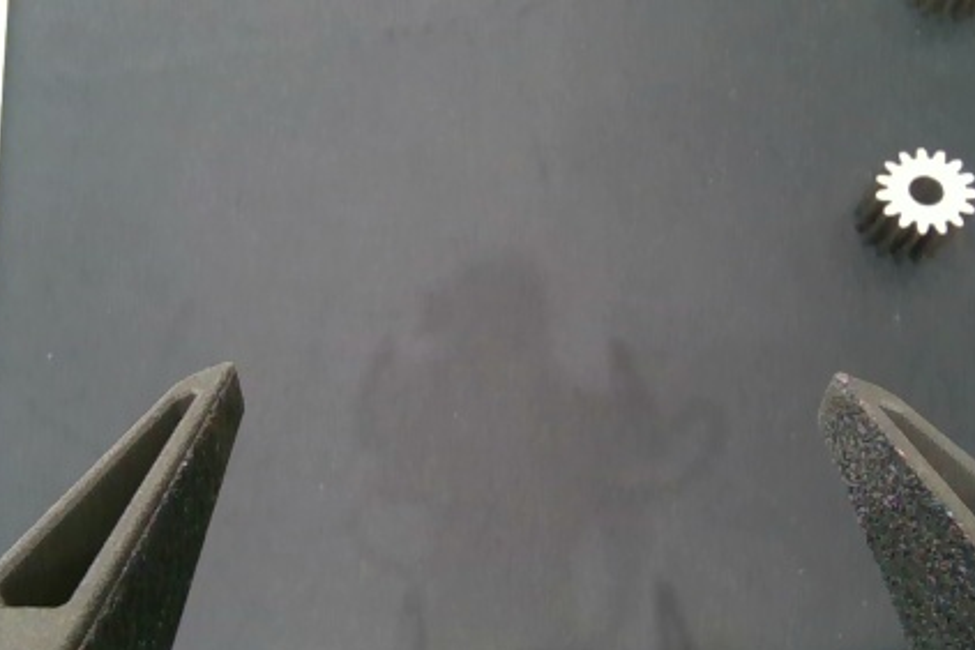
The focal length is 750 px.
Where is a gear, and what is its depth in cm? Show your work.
Position in the image: (918, 203)
Opposite edges: (885, 173), (947, 235)
Size in the image = sqrt((947 - 885)**2 + (235 - 173)**2) = 88 px
Actual size ~ 3.8 cm
Depth = focal length * actual size / size in the image = 750 * 3.8 / 88 = 32.4 cm
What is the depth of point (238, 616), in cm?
33.1
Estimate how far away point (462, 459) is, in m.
0.339
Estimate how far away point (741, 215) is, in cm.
35.7
